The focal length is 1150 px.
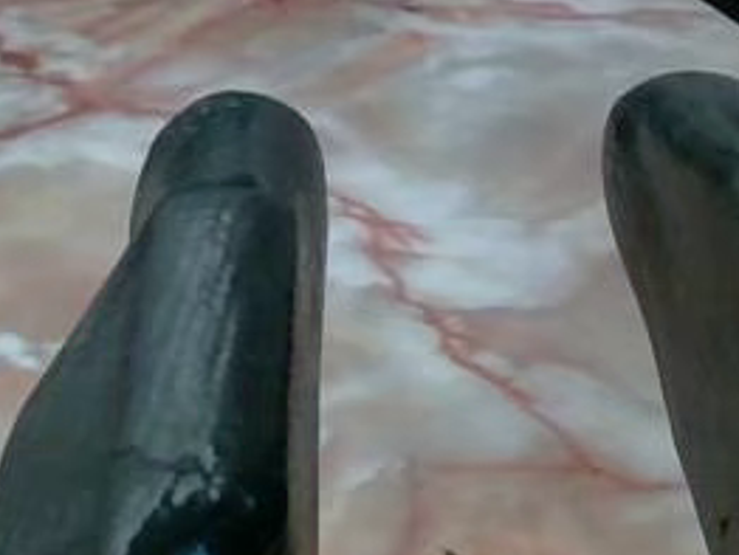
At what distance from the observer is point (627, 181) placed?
0.332 ft

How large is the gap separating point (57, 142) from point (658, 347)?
0.41 m

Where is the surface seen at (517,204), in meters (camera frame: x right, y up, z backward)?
(0.049, 0.025, -0.379)

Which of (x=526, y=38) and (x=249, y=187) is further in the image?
(x=526, y=38)

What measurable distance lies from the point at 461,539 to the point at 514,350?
7.1 cm

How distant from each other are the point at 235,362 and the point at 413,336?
10.17 inches

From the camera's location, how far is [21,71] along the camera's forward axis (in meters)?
0.56

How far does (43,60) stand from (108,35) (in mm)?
42

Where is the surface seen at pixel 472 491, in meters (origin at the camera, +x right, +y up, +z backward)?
(0.023, -0.049, -0.265)

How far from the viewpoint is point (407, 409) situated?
29.4cm

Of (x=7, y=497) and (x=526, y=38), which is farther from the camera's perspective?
(x=526, y=38)

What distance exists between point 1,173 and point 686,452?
0.40 metres

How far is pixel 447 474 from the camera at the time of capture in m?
0.27

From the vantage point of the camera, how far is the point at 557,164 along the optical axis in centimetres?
40.0

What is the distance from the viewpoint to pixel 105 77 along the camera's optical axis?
1.756ft

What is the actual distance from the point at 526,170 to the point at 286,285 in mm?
339

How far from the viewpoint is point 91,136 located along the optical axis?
471 millimetres

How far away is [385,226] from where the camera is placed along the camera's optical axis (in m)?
0.38

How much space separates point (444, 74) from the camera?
489 millimetres

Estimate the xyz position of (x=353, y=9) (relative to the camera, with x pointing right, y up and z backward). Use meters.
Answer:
(-0.010, 0.143, -0.586)
